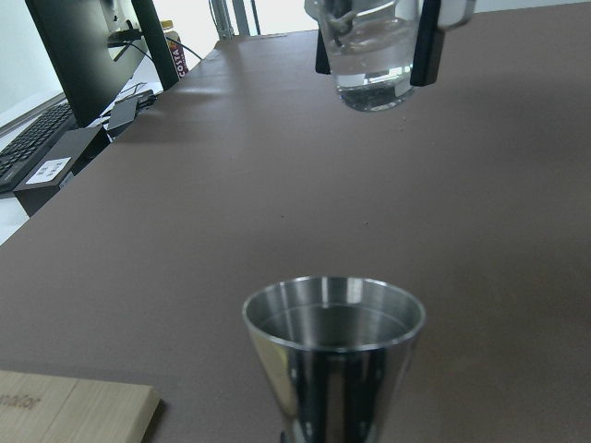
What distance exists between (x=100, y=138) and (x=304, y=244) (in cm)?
61.3

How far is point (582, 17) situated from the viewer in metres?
0.87

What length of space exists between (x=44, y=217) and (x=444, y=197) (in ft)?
1.62

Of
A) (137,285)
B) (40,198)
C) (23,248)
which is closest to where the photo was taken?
(137,285)

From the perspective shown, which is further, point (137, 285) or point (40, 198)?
point (40, 198)

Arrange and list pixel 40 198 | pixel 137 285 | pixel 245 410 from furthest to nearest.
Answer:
pixel 40 198 → pixel 137 285 → pixel 245 410

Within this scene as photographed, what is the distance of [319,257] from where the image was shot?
0.42m

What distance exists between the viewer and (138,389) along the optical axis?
311 millimetres

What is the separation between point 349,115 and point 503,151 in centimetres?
23.5

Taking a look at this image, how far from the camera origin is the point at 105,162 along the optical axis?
2.153 feet

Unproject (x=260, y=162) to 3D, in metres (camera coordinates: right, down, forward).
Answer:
(-0.048, -0.083, 0.585)

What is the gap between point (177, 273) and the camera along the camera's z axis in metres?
0.43

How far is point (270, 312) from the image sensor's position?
0.12 meters

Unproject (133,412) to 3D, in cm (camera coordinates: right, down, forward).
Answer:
(-11.2, 13.0, 29.6)

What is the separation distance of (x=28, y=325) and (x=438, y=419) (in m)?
0.37

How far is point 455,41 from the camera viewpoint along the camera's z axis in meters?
0.86

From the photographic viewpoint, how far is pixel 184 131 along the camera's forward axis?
2.322 ft

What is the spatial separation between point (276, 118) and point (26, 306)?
43.8cm

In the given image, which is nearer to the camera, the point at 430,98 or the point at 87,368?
the point at 87,368

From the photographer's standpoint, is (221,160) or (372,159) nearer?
(372,159)

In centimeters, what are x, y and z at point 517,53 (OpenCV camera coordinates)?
(39.7, -30.6, 76.7)

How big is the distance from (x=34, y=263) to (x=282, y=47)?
2.458 feet

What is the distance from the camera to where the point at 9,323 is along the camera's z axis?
16.10 inches
